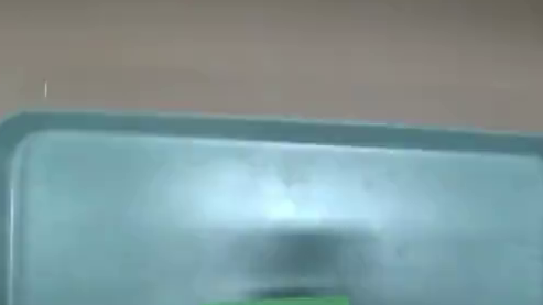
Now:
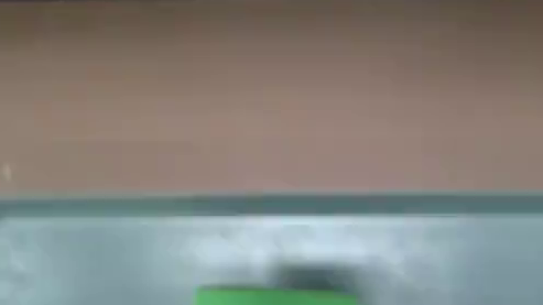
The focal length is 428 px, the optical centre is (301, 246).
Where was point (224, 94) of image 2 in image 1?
[244, 33]
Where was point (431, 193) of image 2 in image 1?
[422, 132]
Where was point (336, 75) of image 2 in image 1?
[346, 21]
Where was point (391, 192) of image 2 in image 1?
[388, 129]
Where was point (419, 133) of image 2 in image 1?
[416, 79]
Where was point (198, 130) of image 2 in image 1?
[220, 65]
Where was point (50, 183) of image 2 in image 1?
[84, 107]
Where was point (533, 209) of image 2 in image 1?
[509, 152]
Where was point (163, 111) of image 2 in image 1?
[189, 46]
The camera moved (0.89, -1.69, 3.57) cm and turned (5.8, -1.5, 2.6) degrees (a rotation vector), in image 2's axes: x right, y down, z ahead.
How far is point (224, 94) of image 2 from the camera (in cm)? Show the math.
Same point in image 1: (244, 33)
Lens distortion: small
Without the rotation = (244, 33) rotated by (-5.8, 1.5, -2.6) degrees = (249, 88)
Shift in x = 249 - 224 = 25 px
Pixels from centre = 249 - 301 = -52 px
Depth = (focal length * move right - pixels from centre * move ahead) / shift = (428 * 0.89 - (-52) * 3.57) / 25 = (380.92 - (-185.64)) / 25 = 566.56 / 25 = 22.7 cm
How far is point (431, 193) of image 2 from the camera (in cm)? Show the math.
Same point in image 1: (422, 132)
Lens distortion: small
Without the rotation = (422, 132) rotated by (-5.8, 1.5, -2.6) degrees = (427, 171)
Shift in y = 171 - 193 = -22 px
Pixels from centre = 171 - 246 = -75 px
Depth = (focal length * move down - pixels from centre * move ahead) / shift = (428 * (-1.69) - (-75) * 3.57) / (-22) = (-723.32 - (-267.75)) / (-22) = -455.57 / (-22) = 20.7 cm
